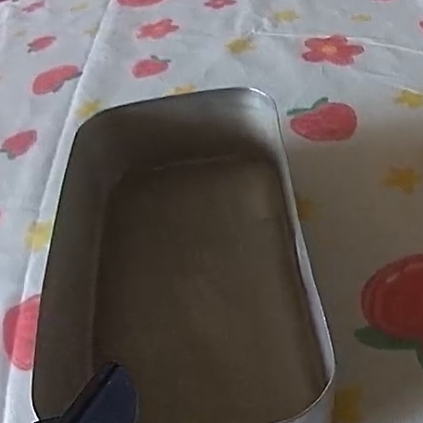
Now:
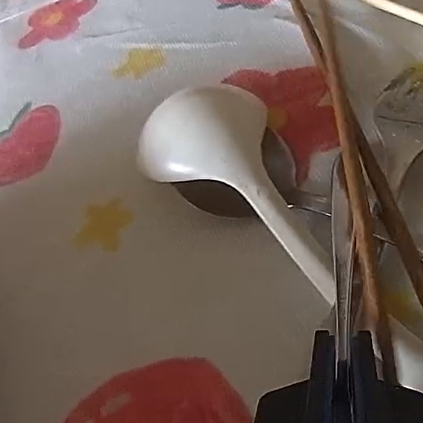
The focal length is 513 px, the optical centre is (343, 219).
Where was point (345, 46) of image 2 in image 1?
out of view
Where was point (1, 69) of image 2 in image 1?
[291, 68]
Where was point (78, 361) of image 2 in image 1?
[388, 243]
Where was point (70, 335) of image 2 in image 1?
[381, 229]
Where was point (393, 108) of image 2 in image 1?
out of view
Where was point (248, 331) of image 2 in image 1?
out of view
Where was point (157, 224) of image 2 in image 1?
out of view
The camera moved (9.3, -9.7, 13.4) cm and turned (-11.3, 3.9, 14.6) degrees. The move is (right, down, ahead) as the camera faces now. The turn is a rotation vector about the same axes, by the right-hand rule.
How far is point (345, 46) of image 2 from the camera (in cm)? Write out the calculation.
Match in image 1: out of view, so can't triangulate
Depth ≈ 22.3 cm
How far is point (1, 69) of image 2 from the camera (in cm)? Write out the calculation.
Match in image 1: (291, 68)
Lens distortion: too large to triangulate
Depth ≈ 24.8 cm
